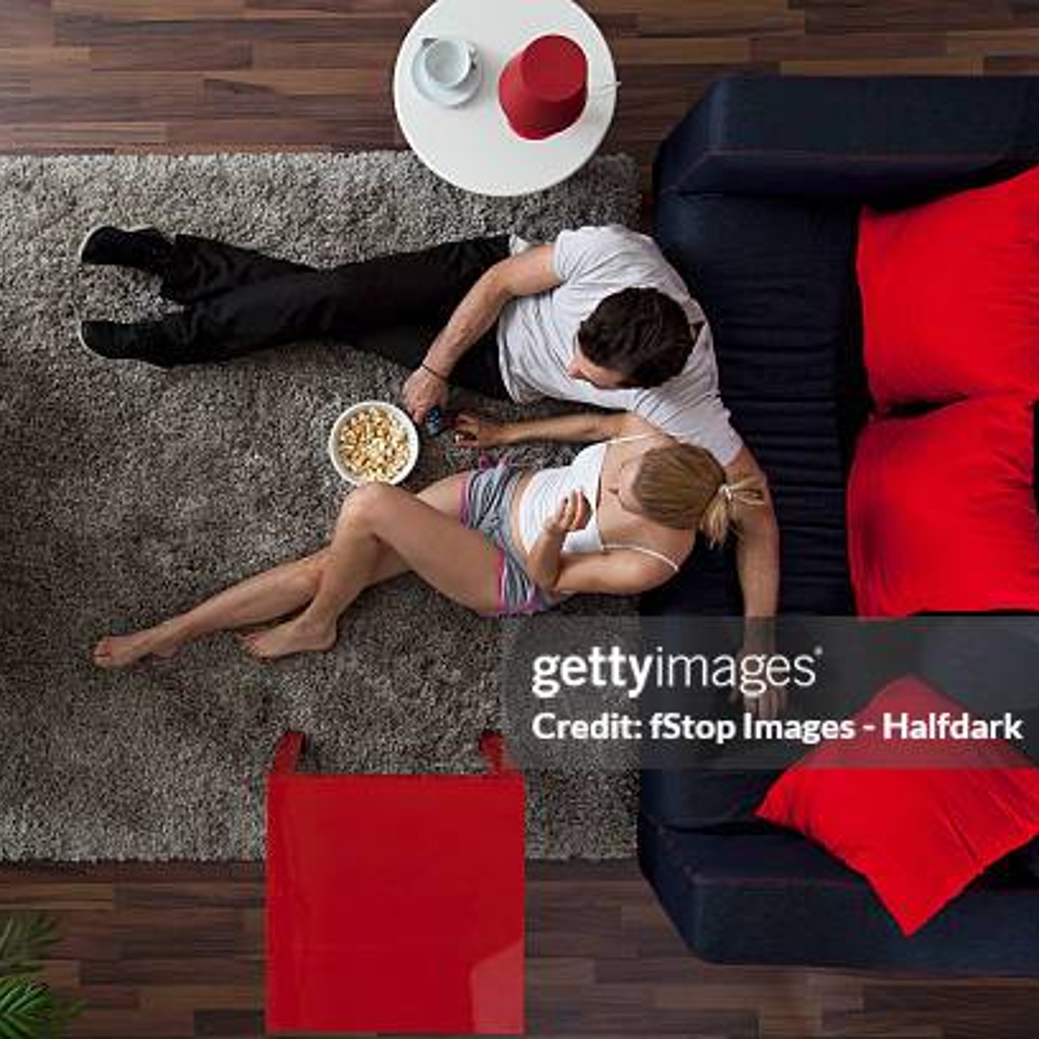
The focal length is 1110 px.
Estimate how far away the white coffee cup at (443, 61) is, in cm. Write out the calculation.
Edge pixels: (417, 65), (476, 65)
Actual size ≈ 11.9 cm
Apparent size = 476 - 417 = 59 px
Distance = focal length * actual size / apparent size = 1110 * 11.9 / 59 = 223.9 cm
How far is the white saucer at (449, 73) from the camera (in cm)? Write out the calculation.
Edge pixels: (445, 38), (445, 107)
Actual size ≈ 14.1 cm
Apparent size = 107 - 38 = 69 px
Distance = focal length * actual size / apparent size = 1110 * 14.1 / 69 = 226.8 cm
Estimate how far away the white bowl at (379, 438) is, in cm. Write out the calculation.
Edge pixels: (326, 447), (420, 447)
Actual size ≈ 22.5 cm
Apparent size = 420 - 326 = 94 px
Distance = focal length * actual size / apparent size = 1110 * 22.5 / 94 = 265.7 cm
